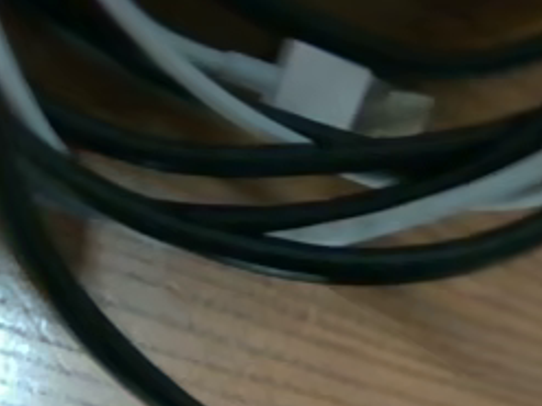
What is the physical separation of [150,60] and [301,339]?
5.8cm

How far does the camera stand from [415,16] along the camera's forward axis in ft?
0.377

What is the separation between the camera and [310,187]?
11.9 centimetres

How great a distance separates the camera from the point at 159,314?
0.119 m

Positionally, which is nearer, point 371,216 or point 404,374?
point 371,216

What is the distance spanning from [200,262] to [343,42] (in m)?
0.041

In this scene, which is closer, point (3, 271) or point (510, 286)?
point (3, 271)

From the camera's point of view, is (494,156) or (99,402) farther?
(99,402)

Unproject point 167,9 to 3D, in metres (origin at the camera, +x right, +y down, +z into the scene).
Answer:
(-0.015, -0.027, 0.104)

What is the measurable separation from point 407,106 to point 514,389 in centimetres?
6.9

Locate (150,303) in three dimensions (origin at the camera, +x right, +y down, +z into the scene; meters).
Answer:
(-0.021, 0.017, 0.118)

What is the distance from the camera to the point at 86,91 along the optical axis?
104 millimetres

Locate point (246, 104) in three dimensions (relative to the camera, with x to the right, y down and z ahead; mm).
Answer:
(-4, -14, 102)

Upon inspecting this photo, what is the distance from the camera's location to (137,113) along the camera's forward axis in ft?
0.350

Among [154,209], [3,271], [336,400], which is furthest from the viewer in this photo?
[336,400]

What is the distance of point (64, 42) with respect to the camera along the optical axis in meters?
0.100

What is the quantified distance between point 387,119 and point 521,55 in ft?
0.073

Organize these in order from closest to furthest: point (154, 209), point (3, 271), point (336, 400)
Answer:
point (154, 209) < point (3, 271) < point (336, 400)

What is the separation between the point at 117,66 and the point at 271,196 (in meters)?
0.032

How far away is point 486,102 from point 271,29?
0.040m

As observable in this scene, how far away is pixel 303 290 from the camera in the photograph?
126 mm

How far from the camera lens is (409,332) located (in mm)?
136

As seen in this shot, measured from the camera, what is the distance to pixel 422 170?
92 mm
